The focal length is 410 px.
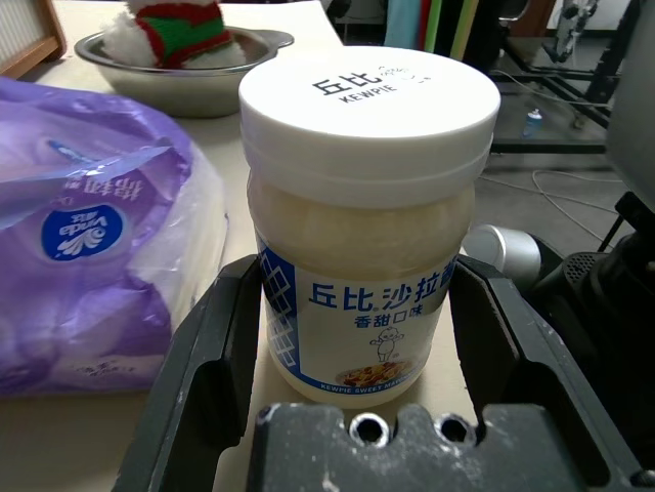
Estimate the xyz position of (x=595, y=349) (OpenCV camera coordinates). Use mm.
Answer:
(176, 67, 264)

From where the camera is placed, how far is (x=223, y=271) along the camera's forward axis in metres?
0.102

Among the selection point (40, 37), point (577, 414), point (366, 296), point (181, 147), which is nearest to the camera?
point (577, 414)

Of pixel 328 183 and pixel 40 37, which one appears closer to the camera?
pixel 328 183

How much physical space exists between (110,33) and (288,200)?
0.880 ft

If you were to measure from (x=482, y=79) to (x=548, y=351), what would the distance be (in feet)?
0.191

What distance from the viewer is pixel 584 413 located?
0.063 m

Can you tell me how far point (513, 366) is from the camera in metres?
0.072

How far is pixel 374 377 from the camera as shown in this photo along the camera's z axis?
113 millimetres

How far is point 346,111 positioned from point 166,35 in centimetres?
26.9

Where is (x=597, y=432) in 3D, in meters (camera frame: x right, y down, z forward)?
(0.041, 0.028, 0.061)

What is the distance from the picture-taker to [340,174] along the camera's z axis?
71mm

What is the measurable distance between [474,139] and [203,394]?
0.215ft

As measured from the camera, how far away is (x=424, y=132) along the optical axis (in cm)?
6.8

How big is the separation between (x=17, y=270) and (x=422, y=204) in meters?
0.108

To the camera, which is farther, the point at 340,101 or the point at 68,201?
the point at 68,201

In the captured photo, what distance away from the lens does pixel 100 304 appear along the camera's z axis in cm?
10.9

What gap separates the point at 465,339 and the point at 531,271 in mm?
305

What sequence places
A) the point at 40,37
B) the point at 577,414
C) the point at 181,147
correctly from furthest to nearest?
the point at 40,37, the point at 181,147, the point at 577,414

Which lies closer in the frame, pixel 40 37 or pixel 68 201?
pixel 68 201

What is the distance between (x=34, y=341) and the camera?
0.345 feet

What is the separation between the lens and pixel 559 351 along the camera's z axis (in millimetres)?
71

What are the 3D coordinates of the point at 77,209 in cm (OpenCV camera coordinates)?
(-7.1, -1.1, 11.4)
